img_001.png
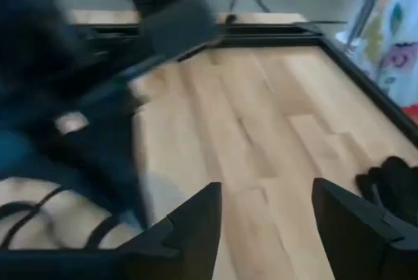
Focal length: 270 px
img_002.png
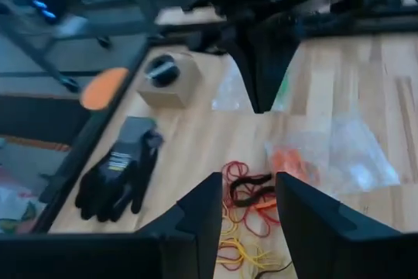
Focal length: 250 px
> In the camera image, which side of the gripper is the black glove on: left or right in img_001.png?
Right.
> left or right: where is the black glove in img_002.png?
Left.
